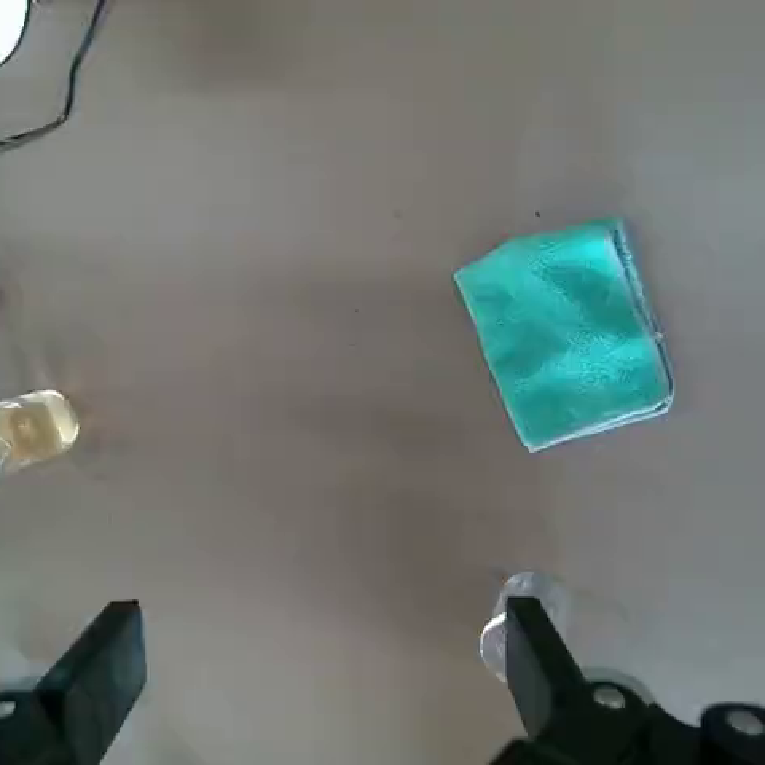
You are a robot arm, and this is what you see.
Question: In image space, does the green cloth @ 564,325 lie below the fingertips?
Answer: No.

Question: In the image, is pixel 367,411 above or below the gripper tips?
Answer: In the image, pixel 367,411 is above the gripper tips.

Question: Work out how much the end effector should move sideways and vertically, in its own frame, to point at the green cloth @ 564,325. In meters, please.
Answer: It's 0.147 m right and 0.064 m up in the gripper's frame.

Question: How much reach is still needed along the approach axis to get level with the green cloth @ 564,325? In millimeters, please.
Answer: 284 mm in the pointing direction.

